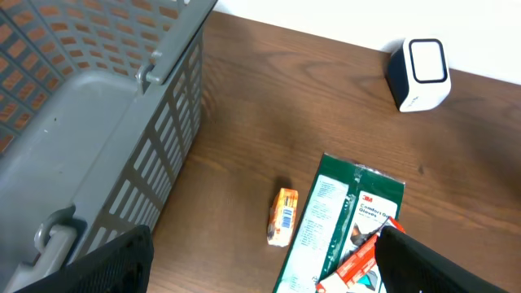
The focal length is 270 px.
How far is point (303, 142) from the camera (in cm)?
46.9
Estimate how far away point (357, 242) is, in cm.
38.5
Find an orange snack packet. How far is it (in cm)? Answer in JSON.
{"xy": [282, 212], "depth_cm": 36.2}
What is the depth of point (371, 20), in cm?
52.5
